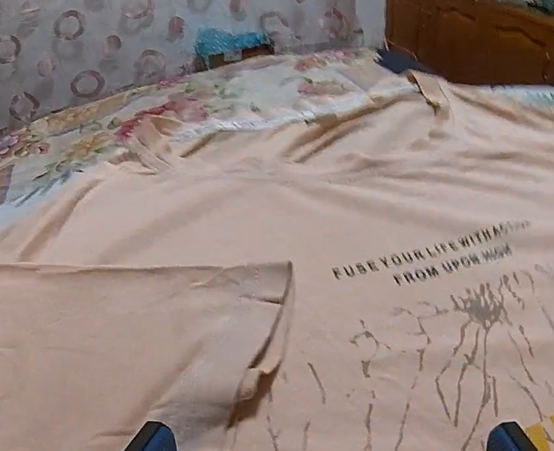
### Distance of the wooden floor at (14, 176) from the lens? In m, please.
Wooden floor not visible

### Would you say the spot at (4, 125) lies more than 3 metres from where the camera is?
No

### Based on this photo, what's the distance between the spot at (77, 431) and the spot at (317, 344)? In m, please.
About 0.092 metres

